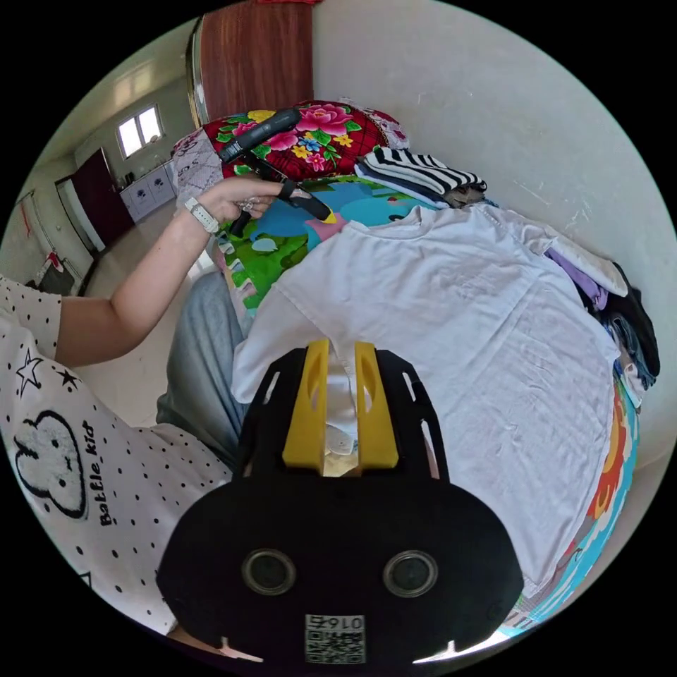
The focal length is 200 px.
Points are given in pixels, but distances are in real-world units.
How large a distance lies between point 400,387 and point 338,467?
15.0 cm

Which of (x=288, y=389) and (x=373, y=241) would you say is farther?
(x=373, y=241)

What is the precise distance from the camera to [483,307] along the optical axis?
0.889 feet

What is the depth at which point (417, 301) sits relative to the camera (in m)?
0.280

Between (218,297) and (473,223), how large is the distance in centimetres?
67.2

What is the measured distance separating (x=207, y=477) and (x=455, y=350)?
44.6 cm

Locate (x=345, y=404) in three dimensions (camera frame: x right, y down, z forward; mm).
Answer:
(4, 62, 201)

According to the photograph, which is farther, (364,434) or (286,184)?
(286,184)

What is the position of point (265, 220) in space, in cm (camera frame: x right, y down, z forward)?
(-18.9, -30.8, 41.8)

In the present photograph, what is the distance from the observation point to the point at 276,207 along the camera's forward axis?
45.0cm

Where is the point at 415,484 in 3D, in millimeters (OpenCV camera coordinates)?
(22, 41, 47)

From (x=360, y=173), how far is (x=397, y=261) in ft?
1.897

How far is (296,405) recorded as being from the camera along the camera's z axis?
7.7 centimetres

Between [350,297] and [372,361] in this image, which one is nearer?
[372,361]

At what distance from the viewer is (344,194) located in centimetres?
50.6

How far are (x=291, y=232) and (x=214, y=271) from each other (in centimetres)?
21.7

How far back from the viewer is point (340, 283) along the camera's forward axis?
29.6 centimetres

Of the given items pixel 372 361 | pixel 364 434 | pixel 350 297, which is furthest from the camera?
pixel 350 297

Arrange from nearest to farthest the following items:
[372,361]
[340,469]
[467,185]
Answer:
[372,361]
[340,469]
[467,185]

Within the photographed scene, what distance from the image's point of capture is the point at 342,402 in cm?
20.2

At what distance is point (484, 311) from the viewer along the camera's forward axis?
26.8 cm

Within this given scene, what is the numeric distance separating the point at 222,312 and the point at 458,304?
1.525ft

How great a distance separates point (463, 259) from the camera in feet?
1.121
